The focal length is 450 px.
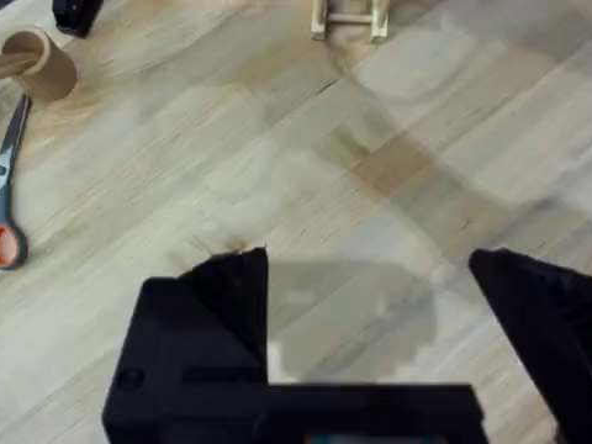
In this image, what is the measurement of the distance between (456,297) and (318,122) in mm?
234

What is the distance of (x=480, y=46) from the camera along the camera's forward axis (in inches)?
20.34

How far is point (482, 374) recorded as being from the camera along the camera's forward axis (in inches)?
17.90

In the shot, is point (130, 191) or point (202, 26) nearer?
point (130, 191)

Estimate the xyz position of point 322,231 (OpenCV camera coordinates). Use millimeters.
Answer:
(28, 10, 477)

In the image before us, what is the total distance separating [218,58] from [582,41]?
0.405 m

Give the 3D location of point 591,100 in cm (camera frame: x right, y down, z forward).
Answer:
(31.8, -13.1, 50.7)

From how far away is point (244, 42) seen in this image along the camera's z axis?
515mm

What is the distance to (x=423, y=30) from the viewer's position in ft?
1.705

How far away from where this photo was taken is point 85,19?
504 mm

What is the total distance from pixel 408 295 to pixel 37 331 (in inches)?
15.23

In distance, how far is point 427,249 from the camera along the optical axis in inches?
18.70

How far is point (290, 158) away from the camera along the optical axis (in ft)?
1.609

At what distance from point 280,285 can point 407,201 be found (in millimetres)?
161

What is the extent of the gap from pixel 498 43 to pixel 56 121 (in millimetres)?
505

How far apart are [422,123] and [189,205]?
0.880 feet

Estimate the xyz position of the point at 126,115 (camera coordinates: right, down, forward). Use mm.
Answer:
(-191, -120, 497)

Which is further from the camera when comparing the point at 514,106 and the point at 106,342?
the point at 514,106

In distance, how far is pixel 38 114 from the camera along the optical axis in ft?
1.627

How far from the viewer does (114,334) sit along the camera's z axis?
45.3 cm

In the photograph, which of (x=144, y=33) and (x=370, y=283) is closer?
(x=370, y=283)
